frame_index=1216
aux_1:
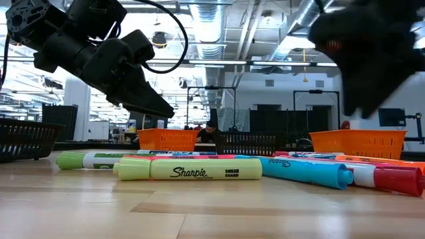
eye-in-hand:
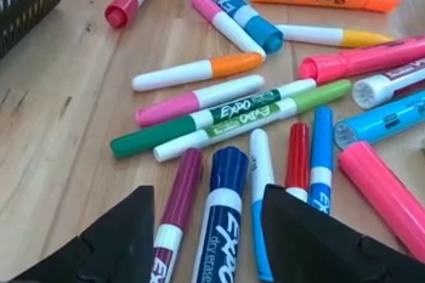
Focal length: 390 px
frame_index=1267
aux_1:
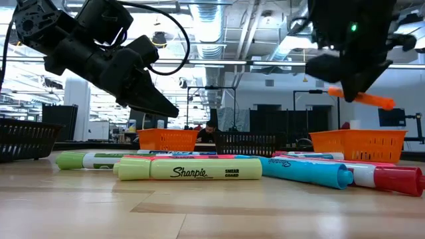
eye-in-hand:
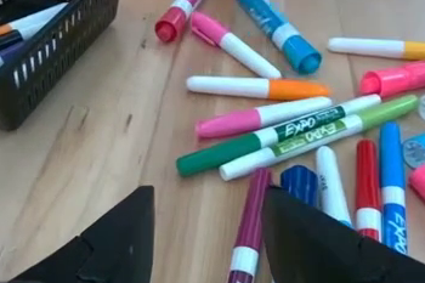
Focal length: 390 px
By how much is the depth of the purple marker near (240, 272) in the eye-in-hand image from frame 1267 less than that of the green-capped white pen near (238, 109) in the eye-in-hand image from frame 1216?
59 millimetres

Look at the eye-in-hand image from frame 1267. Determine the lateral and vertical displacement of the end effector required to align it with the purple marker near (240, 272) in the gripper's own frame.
Right: 17 millimetres / down: 54 millimetres

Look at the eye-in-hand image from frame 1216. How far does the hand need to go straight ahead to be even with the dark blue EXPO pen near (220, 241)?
44 millimetres

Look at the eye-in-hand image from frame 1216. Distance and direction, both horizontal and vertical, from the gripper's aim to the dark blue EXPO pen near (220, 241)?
Right: 9 millimetres / down: 42 millimetres

